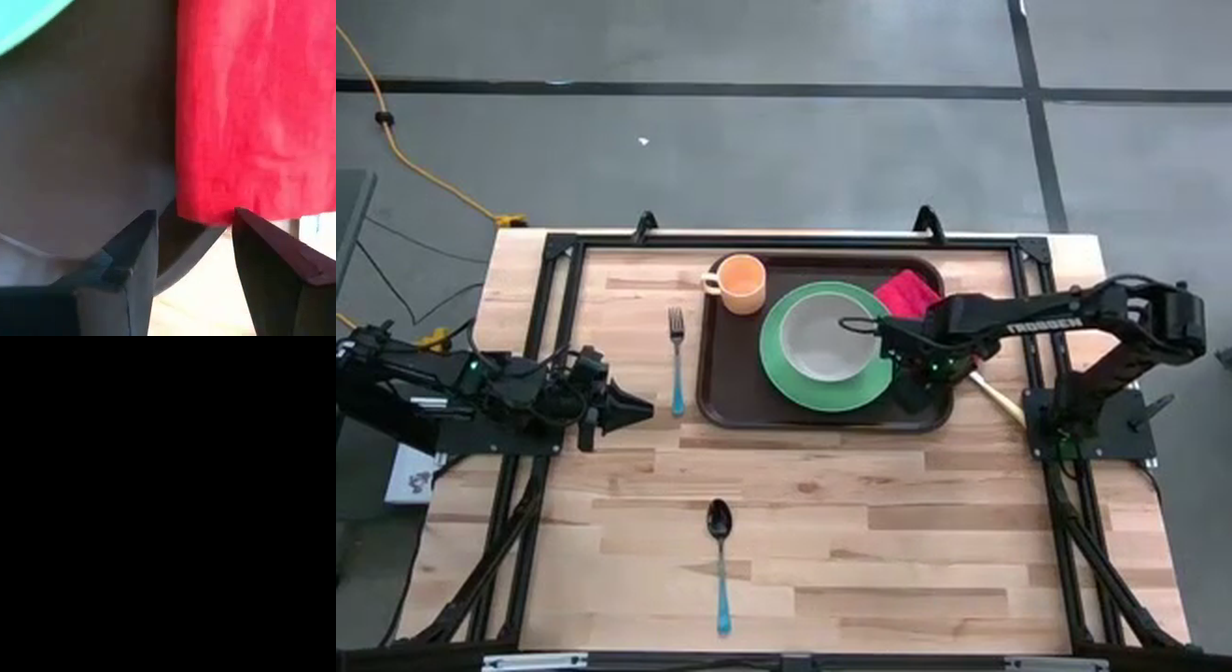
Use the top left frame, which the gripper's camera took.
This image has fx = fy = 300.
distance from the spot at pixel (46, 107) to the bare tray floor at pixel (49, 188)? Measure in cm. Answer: 3.6 cm
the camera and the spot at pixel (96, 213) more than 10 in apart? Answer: nope
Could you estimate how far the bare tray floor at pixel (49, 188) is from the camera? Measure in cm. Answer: 13.6 cm
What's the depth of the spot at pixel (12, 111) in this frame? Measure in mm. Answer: 123 mm
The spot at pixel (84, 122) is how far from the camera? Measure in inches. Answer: 5.1 in
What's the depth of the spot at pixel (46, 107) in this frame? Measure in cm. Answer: 12.5 cm
